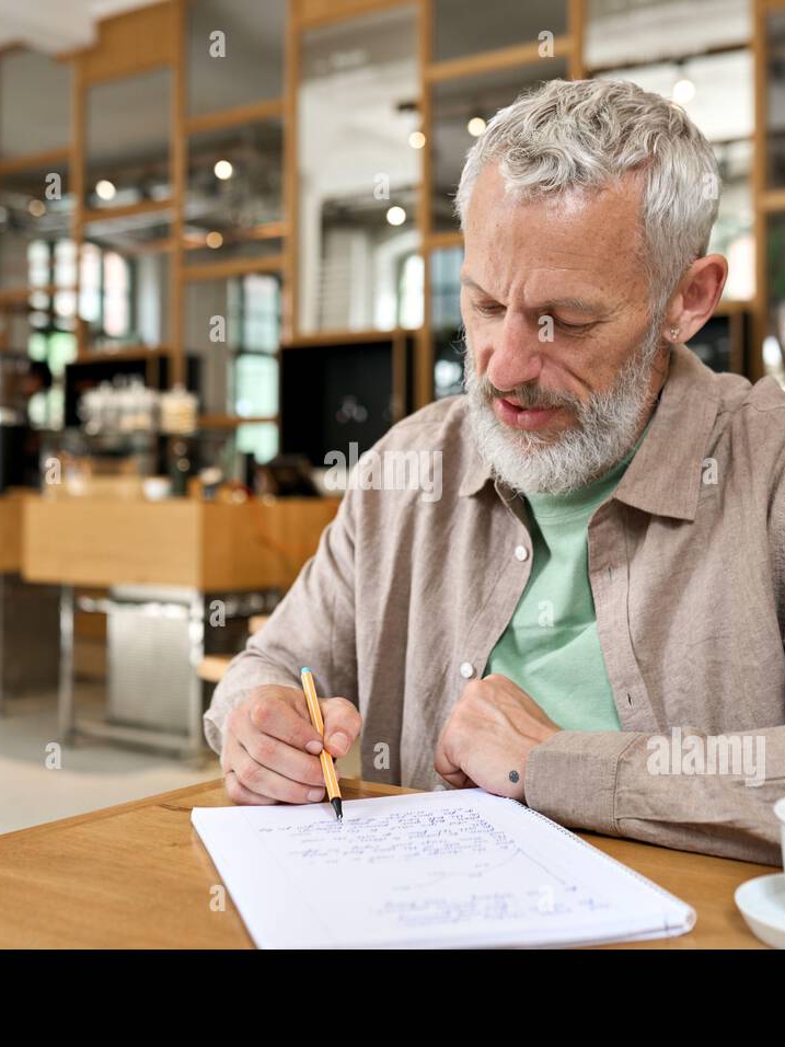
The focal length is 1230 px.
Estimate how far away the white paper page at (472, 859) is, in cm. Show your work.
Edges: (235, 907), (691, 907)
Real size ≈ 32.3 cm
Size in pixels = 691 - 235 = 456 px
Distance from the camera = focal length × real size / size in pixels = 1230 × 32.3 / 456 = 87.1 cm
